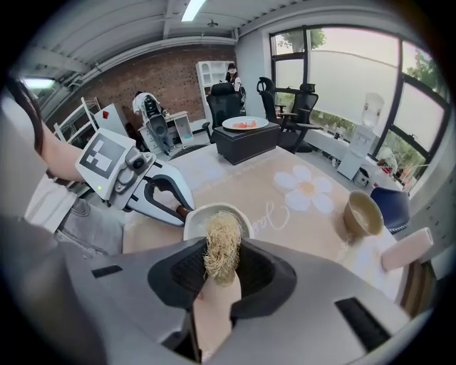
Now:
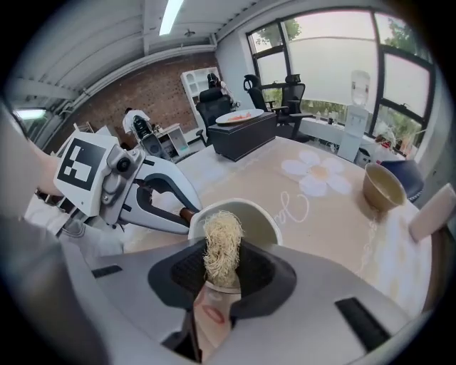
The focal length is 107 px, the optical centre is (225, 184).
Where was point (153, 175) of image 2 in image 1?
[160, 176]
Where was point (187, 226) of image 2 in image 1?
[182, 220]
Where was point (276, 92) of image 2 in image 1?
[288, 97]
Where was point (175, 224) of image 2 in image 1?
[172, 217]
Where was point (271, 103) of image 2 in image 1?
[281, 107]
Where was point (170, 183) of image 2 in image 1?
[172, 184]
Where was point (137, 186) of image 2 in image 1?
[145, 182]
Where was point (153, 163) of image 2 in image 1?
[161, 166]
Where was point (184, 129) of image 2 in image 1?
[191, 118]
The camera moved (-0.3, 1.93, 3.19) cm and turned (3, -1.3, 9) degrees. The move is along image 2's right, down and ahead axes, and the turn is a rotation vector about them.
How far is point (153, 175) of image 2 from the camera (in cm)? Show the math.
In image 1: (160, 176)
Lens distortion: too large to triangulate
Depth by eye ~ 12.8 cm
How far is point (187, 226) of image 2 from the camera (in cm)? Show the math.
In image 1: (182, 220)
Lens distortion: small
With the camera's turn undone = (182, 220) rotated by (-3, 1.3, -9) degrees = (191, 232)
Shift in y = 232 - 226 = 6 px, too small to triangulate
Depth by eye ~ 12.8 cm
